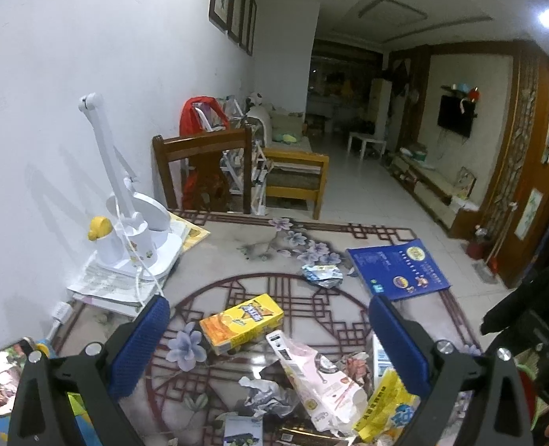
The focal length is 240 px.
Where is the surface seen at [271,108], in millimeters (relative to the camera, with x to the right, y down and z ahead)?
(-35, -1684, 3299)

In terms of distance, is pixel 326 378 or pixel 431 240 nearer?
pixel 326 378

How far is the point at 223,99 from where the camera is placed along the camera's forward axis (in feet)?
4.366

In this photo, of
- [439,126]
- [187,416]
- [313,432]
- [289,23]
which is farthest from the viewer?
[439,126]

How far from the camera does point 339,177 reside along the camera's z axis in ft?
10.605

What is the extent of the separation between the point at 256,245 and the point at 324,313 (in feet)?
0.820

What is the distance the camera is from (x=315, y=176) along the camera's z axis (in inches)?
82.42

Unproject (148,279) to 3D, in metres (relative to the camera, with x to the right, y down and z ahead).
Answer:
(-0.245, 0.109, 0.420)

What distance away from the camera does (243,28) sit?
1.774 metres

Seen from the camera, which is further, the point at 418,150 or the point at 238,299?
the point at 418,150

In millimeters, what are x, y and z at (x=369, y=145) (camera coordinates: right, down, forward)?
(1871, -1529, 4398)

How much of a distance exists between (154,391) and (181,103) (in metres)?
1.006

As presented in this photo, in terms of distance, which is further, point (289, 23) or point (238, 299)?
point (289, 23)

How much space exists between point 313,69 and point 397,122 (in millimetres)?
2230

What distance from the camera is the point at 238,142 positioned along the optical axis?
94.8 centimetres

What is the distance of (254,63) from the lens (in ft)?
9.303

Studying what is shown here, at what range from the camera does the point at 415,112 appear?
3330 mm

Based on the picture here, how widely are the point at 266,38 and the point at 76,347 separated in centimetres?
360.0

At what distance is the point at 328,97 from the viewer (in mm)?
4953

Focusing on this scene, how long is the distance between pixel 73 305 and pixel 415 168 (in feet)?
11.942

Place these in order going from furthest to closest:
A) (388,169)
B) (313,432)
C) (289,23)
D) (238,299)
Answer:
(388,169) → (289,23) → (238,299) → (313,432)

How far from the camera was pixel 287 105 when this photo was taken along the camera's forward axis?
10.879 ft

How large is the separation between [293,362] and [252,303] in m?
0.140
